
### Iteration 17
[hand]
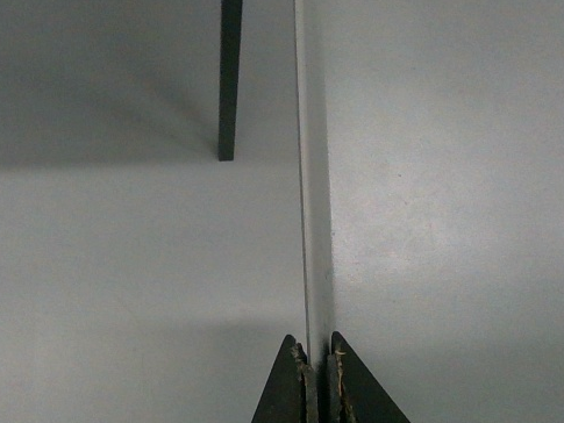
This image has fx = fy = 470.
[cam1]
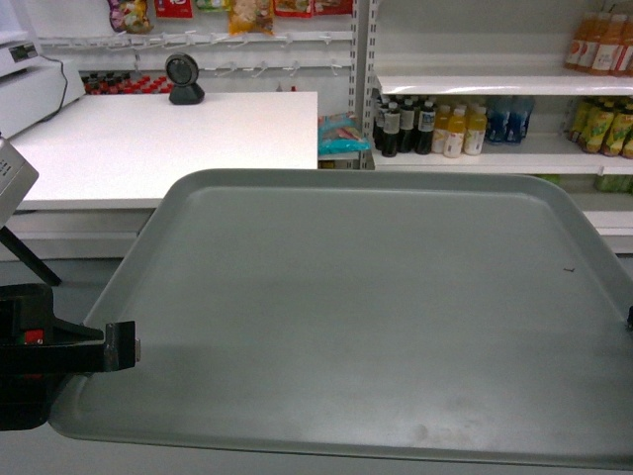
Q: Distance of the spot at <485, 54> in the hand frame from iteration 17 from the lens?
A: It's 135 mm away.
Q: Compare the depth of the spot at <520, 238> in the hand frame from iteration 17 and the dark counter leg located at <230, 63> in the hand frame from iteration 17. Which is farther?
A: The dark counter leg located at <230, 63> in the hand frame from iteration 17 is further.

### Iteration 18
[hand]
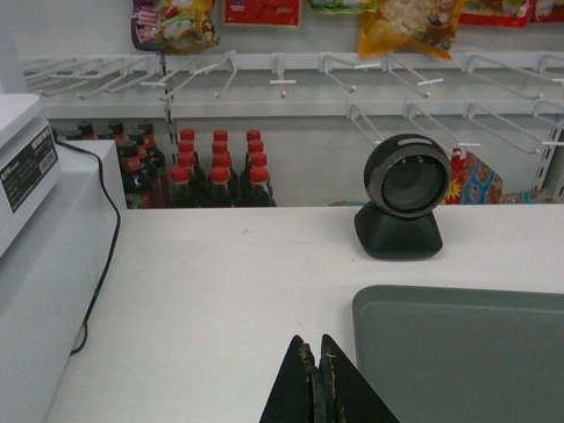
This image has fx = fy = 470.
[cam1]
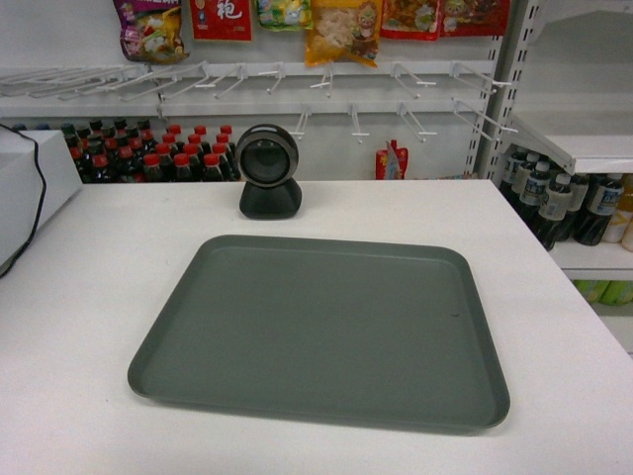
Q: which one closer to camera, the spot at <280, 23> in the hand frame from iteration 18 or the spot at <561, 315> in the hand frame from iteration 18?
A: The spot at <561, 315> in the hand frame from iteration 18, by the look of it.
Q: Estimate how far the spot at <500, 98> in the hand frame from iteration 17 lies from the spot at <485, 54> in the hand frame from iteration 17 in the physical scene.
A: Close to 14 mm.
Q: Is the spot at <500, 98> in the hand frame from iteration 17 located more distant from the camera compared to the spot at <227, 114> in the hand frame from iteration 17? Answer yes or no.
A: no
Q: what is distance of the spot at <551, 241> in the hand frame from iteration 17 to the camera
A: 120 mm or so.
